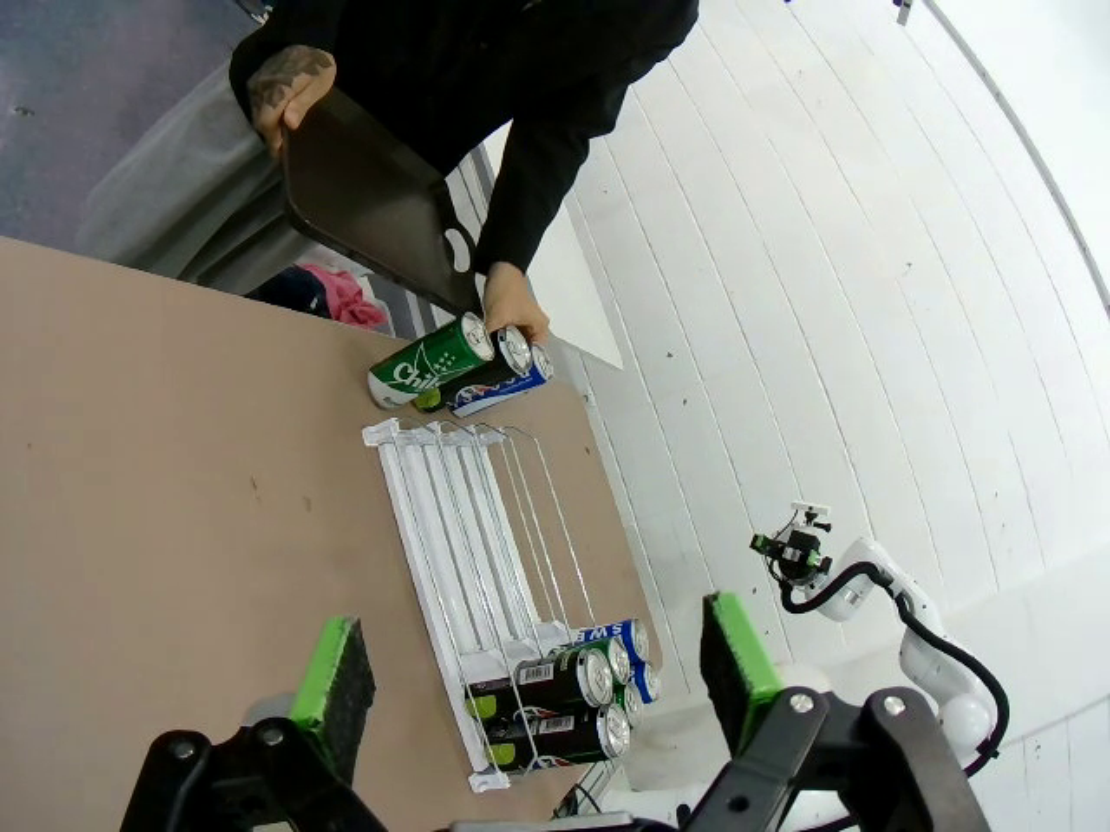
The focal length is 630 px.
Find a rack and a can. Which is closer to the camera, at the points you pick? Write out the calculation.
Rack: at (460, 484), depth ≈ 71.5 cm
Can: at (460, 345), depth ≈ 58.1 cm
Compare the depths: 58.1 < 71.5
Closer: can
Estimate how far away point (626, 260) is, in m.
2.24
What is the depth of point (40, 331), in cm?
30.6
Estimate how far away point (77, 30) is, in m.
1.15
